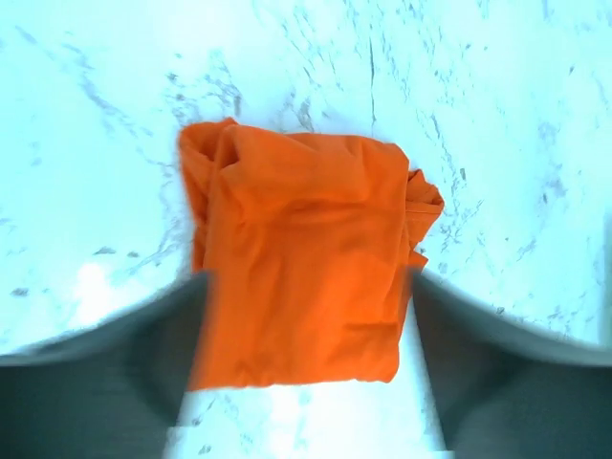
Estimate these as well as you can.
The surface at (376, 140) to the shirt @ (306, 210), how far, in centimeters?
About 9.7 cm, straight-line.

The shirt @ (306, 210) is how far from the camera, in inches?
Roughly 12.6 in.

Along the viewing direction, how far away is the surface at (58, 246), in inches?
11.0 in from the camera.

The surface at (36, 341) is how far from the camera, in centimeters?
27.3 cm.

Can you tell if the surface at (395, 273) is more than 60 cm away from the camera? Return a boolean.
false

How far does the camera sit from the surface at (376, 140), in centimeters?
That's 34.8 cm.

